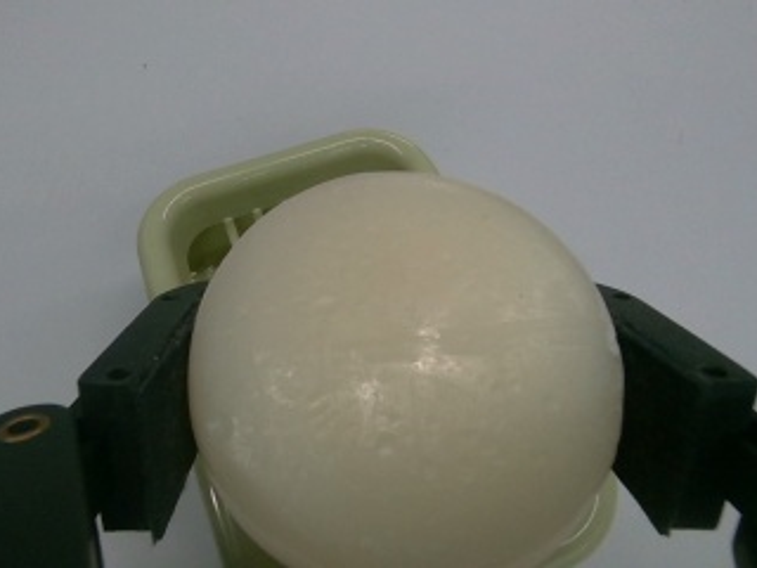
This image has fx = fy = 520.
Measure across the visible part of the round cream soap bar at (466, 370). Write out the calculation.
True size ≈ 6.1 cm
Endpoints: (190, 370), (620, 370)
Apparent size = 620 - 190 = 430 px
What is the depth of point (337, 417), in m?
0.063
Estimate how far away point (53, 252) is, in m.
0.167
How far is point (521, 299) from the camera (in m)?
0.069
